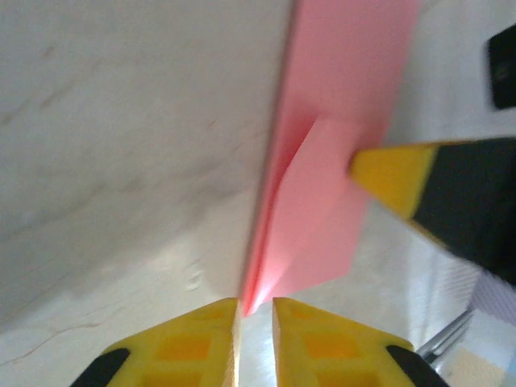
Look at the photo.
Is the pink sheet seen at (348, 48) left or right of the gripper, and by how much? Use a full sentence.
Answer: Centering the tool tip on the pink sheet seen at (348, 48) calls for a sideways translation of 4.4 cm right.
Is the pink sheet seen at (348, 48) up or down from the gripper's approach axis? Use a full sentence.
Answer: In the tool frame, pointing straight at the pink sheet seen at (348, 48) requires the gripper to move up.
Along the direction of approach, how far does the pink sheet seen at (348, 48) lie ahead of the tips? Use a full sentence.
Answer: The approach depth from the fingertips to the pink sheet seen at (348, 48) is about 9.6 cm.
